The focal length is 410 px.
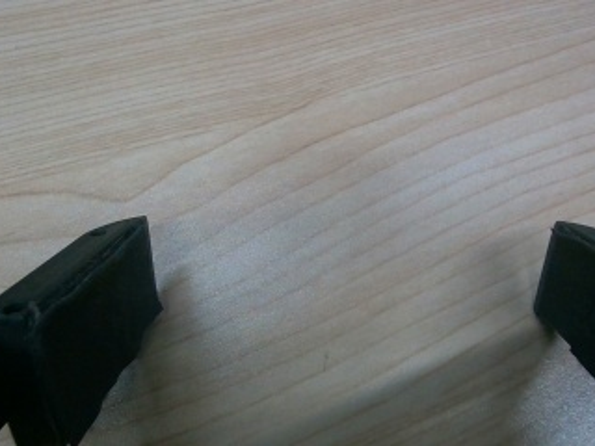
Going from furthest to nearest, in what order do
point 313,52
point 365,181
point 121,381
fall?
point 313,52
point 365,181
point 121,381

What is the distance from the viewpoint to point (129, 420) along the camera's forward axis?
94 mm

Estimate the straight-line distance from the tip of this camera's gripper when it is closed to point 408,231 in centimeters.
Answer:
1.9

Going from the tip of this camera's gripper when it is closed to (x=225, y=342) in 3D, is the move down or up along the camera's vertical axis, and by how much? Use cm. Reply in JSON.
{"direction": "down", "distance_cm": 2.2}

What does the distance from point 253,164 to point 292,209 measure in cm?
1.9

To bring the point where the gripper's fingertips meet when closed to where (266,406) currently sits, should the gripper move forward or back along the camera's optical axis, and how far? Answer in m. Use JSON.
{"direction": "back", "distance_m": 0.019}

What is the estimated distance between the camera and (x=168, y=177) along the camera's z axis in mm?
119

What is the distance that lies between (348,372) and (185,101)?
0.312 feet

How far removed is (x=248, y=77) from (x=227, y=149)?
0.095 feet

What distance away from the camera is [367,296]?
0.104 meters

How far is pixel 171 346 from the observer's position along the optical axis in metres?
0.100

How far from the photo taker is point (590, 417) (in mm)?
93

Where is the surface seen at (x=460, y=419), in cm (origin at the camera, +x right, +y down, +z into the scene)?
(3.8, 4.6, 9.3)

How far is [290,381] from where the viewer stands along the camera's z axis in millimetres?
96

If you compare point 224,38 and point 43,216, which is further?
point 224,38

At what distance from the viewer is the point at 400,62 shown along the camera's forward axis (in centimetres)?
13.6

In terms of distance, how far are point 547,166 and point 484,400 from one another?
70mm

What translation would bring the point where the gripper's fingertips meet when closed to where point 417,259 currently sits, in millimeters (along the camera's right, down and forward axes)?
(20, 2, -5)

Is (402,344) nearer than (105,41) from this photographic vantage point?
Yes

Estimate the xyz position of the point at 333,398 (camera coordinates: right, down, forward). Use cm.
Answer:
(0.9, 4.2, 9.5)

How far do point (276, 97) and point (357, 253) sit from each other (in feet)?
0.190

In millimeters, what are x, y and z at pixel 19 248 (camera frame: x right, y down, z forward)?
(-75, 7, 111)

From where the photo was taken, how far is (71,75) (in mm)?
135

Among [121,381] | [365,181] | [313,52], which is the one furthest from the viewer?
[313,52]

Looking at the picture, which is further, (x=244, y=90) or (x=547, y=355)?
(x=244, y=90)

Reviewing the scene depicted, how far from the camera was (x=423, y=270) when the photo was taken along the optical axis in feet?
0.350
